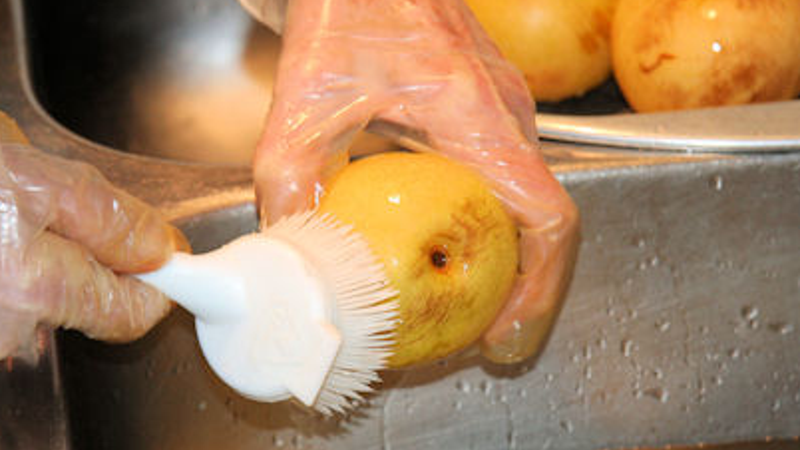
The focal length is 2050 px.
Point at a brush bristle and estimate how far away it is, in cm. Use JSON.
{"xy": [351, 303], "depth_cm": 69.9}
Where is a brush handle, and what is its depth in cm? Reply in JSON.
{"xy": [201, 285], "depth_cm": 70.6}
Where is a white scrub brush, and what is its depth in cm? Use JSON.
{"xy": [289, 311], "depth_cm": 69.3}
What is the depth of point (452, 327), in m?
0.750
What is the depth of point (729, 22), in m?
0.897
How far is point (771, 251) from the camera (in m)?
0.882
